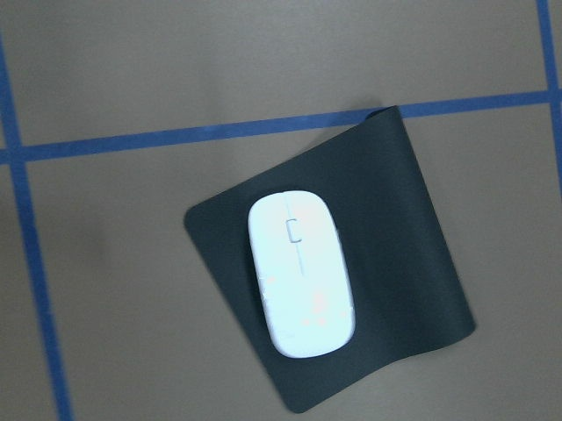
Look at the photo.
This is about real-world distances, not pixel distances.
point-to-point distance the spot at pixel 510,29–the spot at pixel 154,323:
13 inches.
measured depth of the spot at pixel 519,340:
12 inches.
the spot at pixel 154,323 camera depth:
11 inches.
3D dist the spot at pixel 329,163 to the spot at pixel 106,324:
7 inches.
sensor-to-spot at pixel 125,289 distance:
11 inches.
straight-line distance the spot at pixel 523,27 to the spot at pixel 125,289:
14 inches.
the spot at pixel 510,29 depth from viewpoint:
12 inches.
